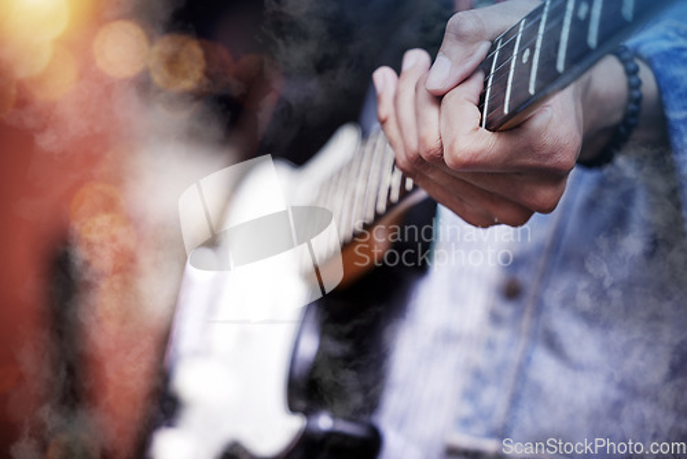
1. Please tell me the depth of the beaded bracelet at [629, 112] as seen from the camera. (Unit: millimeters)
approx. 368mm
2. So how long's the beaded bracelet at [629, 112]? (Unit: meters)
approx. 0.063m
